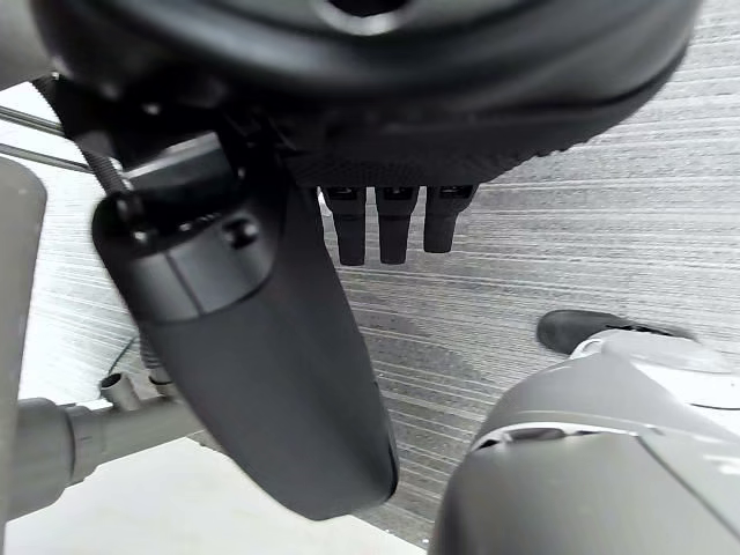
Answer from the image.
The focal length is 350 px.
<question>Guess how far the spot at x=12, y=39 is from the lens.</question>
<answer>12.7 cm</answer>
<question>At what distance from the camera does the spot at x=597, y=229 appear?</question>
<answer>52.7 cm</answer>
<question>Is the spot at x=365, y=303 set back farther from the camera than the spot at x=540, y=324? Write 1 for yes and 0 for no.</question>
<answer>1</answer>
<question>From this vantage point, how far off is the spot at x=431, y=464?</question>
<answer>62.6 cm</answer>
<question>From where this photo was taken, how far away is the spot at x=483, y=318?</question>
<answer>59.6 cm</answer>
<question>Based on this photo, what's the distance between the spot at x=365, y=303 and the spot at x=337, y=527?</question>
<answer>40.9 cm</answer>
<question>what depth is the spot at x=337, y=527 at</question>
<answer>62.9 cm</answer>
